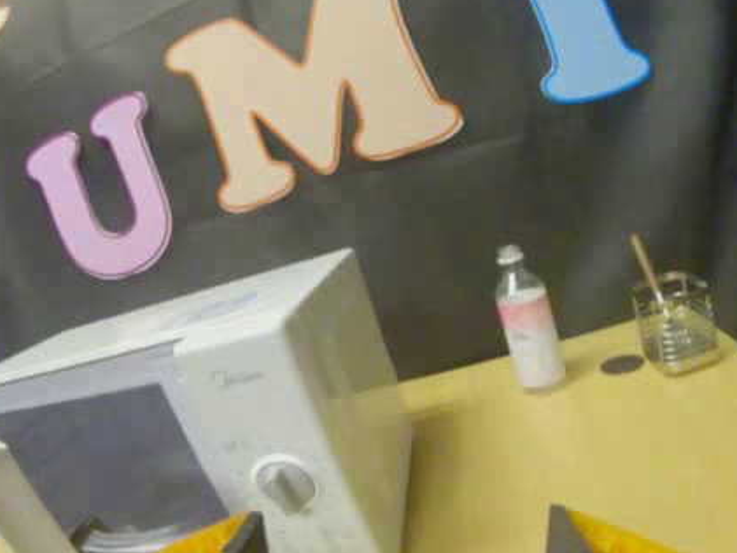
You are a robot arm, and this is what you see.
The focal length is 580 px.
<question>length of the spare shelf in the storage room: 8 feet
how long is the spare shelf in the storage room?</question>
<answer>the spare shelf is 8 feet long.</answer>
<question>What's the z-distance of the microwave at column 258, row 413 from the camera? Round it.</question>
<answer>35 cm</answer>
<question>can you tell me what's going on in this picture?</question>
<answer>a white microwave, a bottle and a metal holder sit on a yellow surface in front of a dark backdrop with big colorful letters on it.</answer>
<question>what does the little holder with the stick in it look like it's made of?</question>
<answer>metal, probably steel</answer>
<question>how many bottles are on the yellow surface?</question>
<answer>just one</answer>
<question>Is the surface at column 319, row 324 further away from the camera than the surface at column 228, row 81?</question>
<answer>No</answer>
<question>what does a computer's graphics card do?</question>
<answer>it handles the work of drawing images and video for the screen.</answer>
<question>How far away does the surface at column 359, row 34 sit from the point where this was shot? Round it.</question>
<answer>70 cm</answer>
